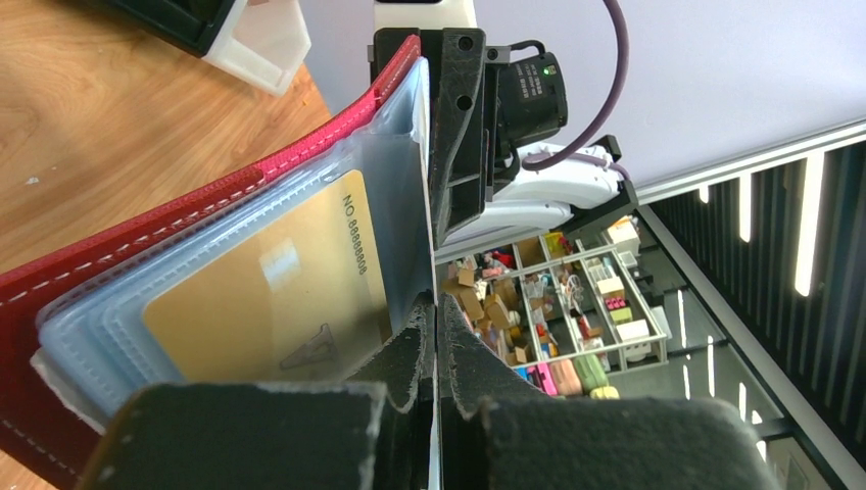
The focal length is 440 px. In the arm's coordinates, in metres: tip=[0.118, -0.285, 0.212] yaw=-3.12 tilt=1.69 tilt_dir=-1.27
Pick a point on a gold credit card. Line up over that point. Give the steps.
Gold credit card: at (276, 296)
Spot straight below the gripper: (4, 437)
Error right in the picture ≈ -0.043 m (measured in the arm's xy plane; from this camera angle, the point appears right of the landing spot)
Error up in the picture ≈ -0.034 m (measured in the arm's xy plane; from this camera angle, the point appears above the landing spot)
Picture right, in the arm's axes = (cos(yaw), sin(yaw)) = (cos(-3.12), sin(-3.12)) = (-1.000, -0.022)
Picture up, in the arm's axes = (-sin(yaw), cos(yaw)) = (0.022, -1.000)
Move = error right × picture right + error up × picture up = -0.043 × (-1.000, -0.022) + (-0.034) × (0.022, -1.000) = (0.042, 0.035) m
Goal = tip + move = (0.118, -0.285) + (0.042, 0.035) = (0.160, -0.250) m
Distance to move = √(0.042² + 0.035²) = 0.055 m
Lined up before the move (within 0.02 m)? 0.055 ≥ 0.02, so no
